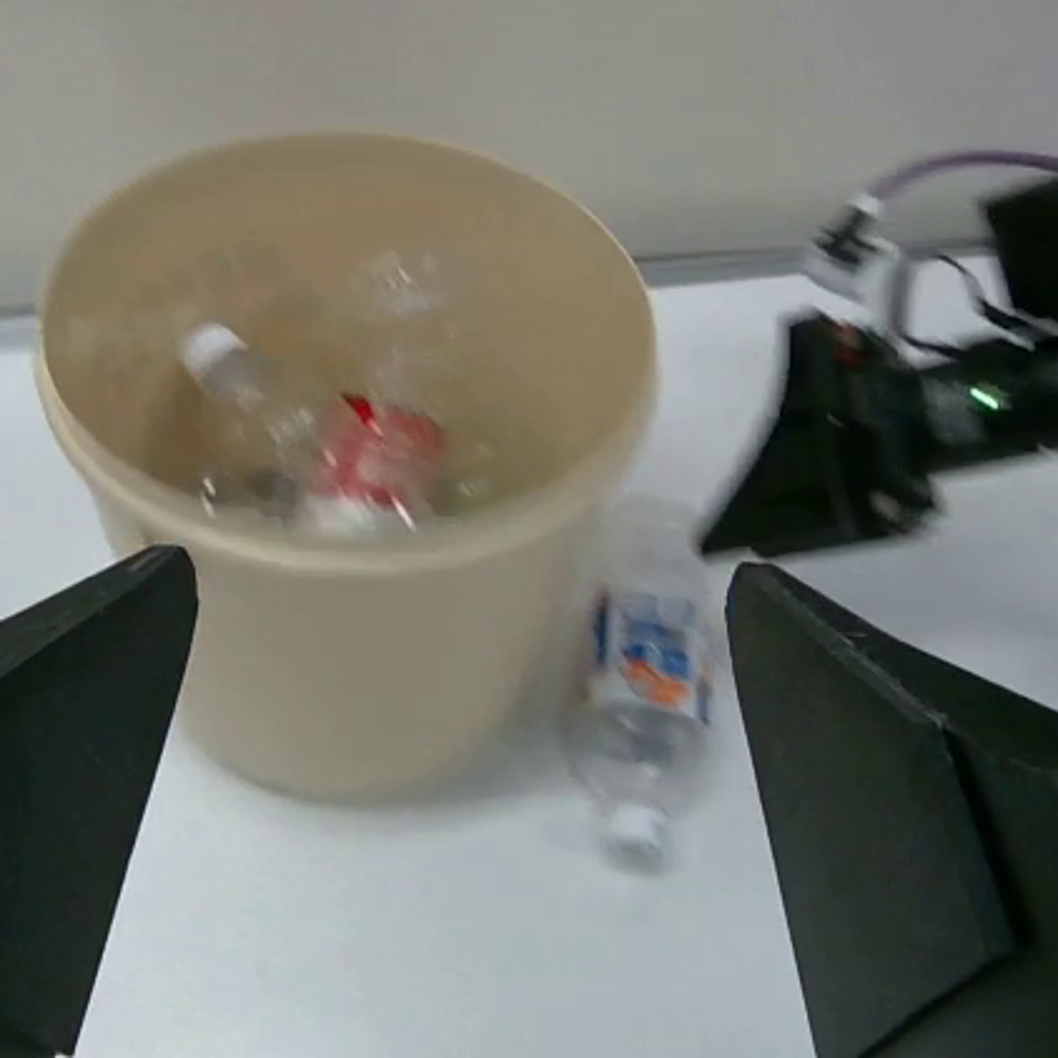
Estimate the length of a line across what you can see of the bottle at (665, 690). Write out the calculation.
Real span ≈ 6.2 cm
Endpoints: (586, 673), (711, 700)
Apparent span = √((711 - 586)² + (700 - 673)²) = 128 px
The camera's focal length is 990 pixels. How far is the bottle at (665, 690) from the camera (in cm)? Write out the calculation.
Distance = focal length · real span / apparent span = 990 · 6.2 / 128 = 48.0 cm
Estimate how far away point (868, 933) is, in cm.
9.3
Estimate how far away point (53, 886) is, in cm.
10.5
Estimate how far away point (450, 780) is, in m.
0.500
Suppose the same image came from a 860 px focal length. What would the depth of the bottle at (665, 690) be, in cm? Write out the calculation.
Distance = focal length · real span / apparent span = 860 · 6.2 / 128 = 41.7 cm
